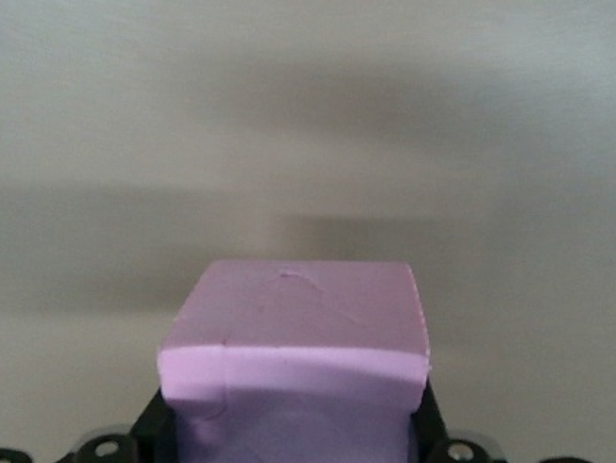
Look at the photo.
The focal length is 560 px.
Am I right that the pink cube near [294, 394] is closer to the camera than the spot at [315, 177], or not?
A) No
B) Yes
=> B
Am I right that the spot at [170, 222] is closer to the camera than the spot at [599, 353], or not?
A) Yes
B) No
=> A
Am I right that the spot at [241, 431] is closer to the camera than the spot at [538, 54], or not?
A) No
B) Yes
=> B
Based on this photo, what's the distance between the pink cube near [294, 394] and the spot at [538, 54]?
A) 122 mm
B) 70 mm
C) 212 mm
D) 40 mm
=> C
